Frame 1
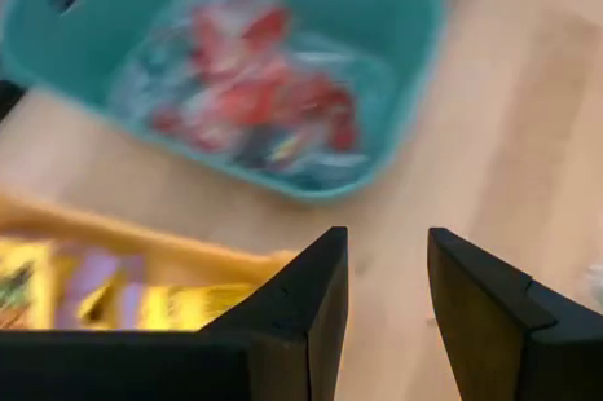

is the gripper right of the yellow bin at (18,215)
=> Yes.
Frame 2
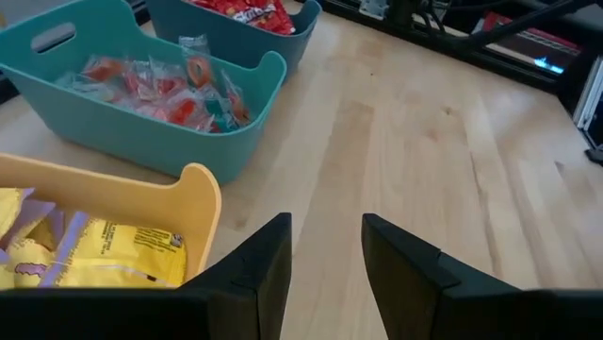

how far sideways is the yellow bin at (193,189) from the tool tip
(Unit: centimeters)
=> Left by 8.0 centimeters.
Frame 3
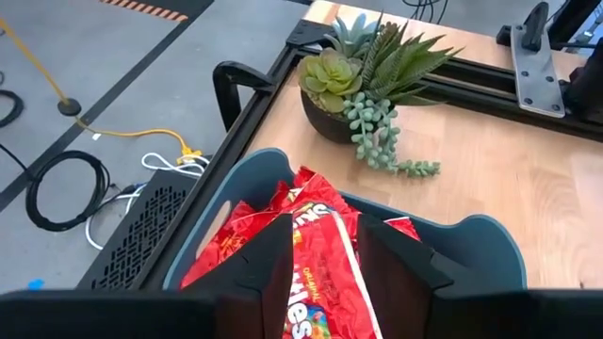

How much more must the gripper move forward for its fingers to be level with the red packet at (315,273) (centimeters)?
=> About 3.9 centimeters.
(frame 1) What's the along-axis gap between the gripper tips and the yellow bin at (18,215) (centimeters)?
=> About 8.9 centimeters.
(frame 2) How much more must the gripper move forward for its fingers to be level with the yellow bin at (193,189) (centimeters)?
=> About 8.0 centimeters.
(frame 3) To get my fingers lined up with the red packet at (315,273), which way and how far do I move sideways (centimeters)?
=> Left by 0.4 centimeters.
